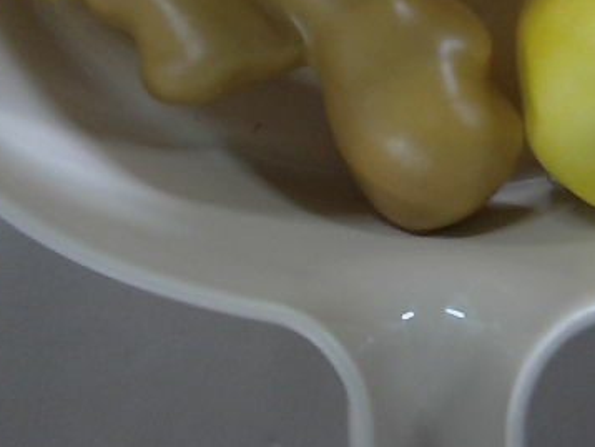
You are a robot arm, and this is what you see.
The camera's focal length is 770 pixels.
Point column 123, row 203 has a depth from the camera of 16cm.
Between point column 145, row 167 and point column 98, row 321, the greater distance from the camera belongs to point column 98, row 321.
The camera sees point column 213, row 25 at a depth of 16cm.
